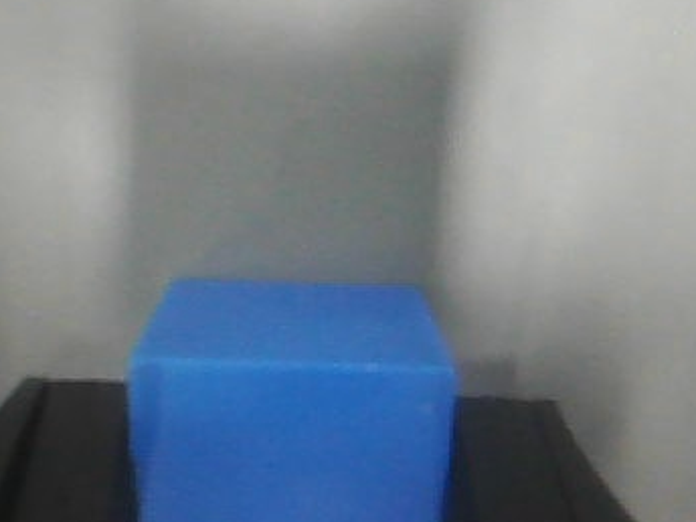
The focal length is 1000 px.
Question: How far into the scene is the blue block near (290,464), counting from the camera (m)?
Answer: about 0.108 metres

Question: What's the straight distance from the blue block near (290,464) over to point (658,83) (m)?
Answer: about 0.072 metres

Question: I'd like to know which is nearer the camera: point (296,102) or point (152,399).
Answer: point (152,399)

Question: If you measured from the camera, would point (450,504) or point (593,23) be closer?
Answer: point (450,504)

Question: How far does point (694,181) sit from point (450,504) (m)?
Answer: about 0.060 metres

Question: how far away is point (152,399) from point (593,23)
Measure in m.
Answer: about 0.076 metres

